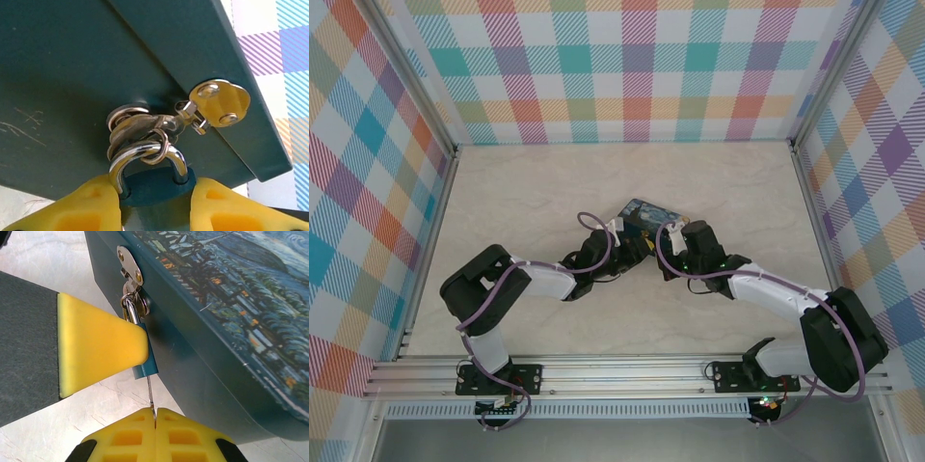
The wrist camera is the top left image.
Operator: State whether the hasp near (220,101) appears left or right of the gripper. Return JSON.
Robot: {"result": "right"}
